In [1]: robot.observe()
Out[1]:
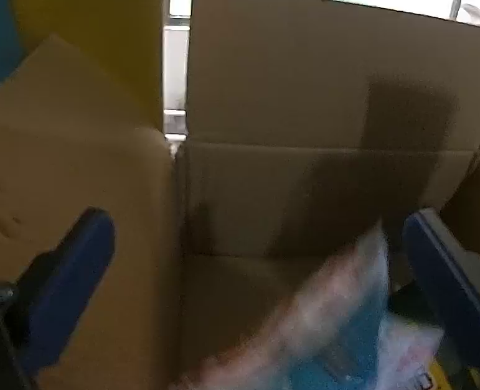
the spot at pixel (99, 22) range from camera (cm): 17.8
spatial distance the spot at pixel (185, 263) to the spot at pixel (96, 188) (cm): 18.2
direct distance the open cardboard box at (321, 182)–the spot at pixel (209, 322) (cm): 14.8
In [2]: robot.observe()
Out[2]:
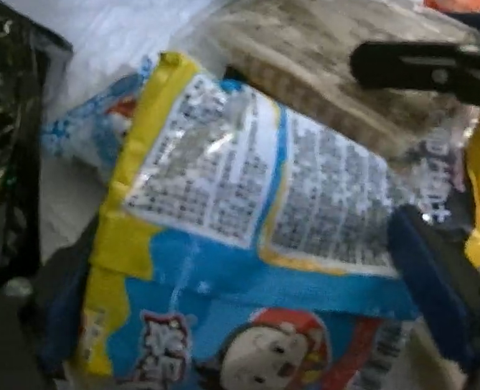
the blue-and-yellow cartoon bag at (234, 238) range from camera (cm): 9.0
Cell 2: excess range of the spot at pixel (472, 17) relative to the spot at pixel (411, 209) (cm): 4.7
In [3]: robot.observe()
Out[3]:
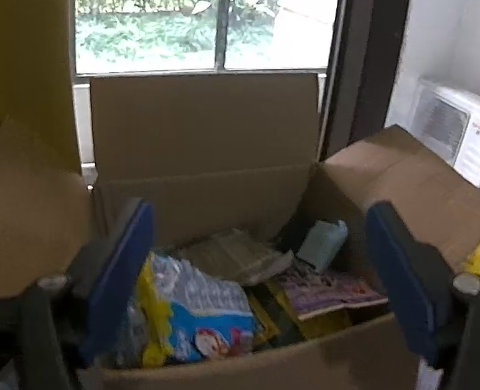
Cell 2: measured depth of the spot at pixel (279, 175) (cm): 9.8
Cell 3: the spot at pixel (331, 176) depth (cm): 44.4
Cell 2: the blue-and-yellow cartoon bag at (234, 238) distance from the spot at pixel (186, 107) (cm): 3.6
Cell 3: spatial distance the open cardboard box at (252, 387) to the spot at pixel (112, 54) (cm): 174.3
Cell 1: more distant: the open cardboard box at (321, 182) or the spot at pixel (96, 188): open cardboard box at (321, 182)
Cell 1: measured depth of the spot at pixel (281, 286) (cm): 34.1
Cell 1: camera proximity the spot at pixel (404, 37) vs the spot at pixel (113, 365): spot at pixel (113, 365)
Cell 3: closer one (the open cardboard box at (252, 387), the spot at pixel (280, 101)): open cardboard box at (252, 387)
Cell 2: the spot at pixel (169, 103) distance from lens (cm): 9.6
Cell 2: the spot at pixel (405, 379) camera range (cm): 12.3
